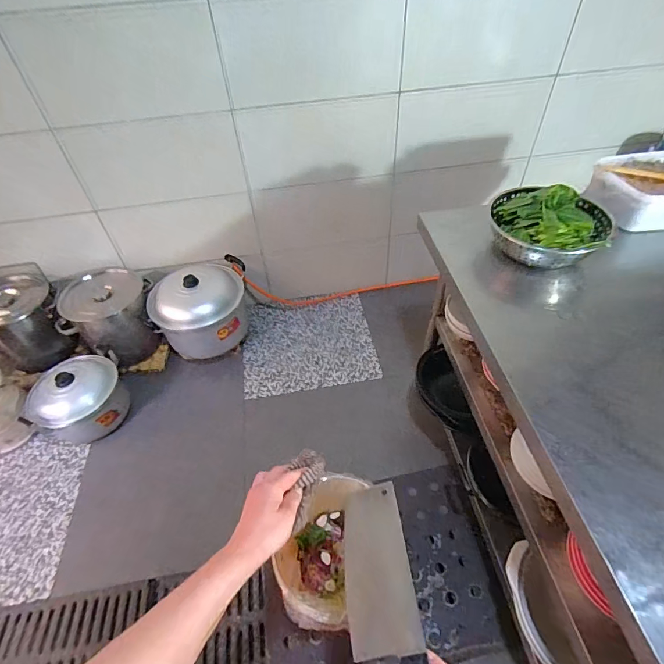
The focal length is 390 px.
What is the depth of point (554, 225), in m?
0.88
